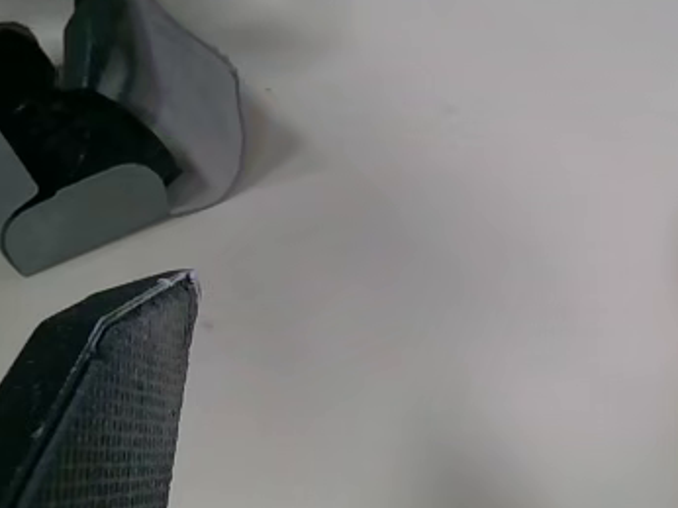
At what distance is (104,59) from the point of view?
31.9 centimetres

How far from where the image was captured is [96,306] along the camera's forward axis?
0.08 meters

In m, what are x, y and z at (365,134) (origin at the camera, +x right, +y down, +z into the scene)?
(0.012, -0.053, 0.340)

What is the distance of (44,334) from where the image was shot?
7.6 cm

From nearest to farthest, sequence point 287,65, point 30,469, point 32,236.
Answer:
1. point 30,469
2. point 32,236
3. point 287,65

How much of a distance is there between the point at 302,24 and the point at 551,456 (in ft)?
0.96

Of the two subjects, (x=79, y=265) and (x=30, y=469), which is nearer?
(x=30, y=469)

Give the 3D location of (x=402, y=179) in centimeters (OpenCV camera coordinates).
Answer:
(2.6, -3.0, 31.3)

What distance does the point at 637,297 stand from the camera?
0.26m

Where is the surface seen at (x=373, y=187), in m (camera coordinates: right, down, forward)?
(0.014, -0.027, 0.310)

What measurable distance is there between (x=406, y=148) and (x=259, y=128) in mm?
67

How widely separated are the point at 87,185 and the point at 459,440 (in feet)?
0.51

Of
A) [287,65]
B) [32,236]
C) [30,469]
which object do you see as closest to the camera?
[30,469]

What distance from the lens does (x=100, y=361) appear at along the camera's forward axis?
0.07 meters

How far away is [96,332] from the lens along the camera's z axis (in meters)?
0.07

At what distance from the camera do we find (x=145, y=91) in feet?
1.03

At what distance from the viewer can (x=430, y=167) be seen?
1.045ft

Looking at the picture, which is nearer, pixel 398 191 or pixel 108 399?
pixel 108 399

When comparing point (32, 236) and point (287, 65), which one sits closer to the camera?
point (32, 236)

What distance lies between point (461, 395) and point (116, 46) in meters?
0.20

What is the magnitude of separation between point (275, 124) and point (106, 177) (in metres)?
0.09

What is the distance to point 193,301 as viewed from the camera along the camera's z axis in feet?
0.33
